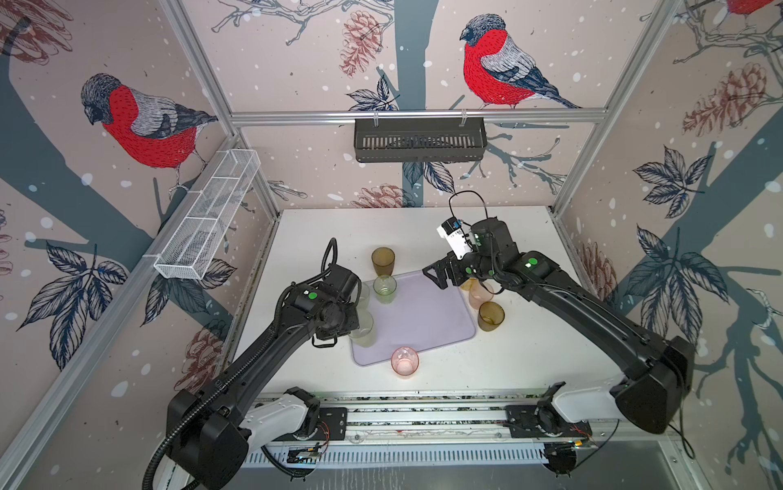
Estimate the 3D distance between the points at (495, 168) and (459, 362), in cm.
70.7
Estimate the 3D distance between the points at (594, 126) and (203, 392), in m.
1.220
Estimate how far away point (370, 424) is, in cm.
75.8
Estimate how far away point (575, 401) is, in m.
0.583
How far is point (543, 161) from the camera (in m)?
1.094
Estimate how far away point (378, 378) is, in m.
0.826
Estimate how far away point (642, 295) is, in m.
0.823
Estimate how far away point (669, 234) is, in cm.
72.2
